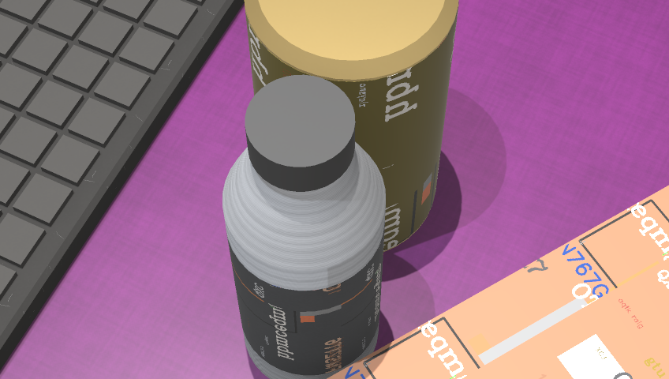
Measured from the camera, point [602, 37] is 53.0 centimetres away.
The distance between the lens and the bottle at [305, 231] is 36.2 centimetres.
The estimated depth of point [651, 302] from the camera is 44.8 centimetres.
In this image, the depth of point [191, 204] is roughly 49.1 centimetres.
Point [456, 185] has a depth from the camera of 49.5 centimetres.
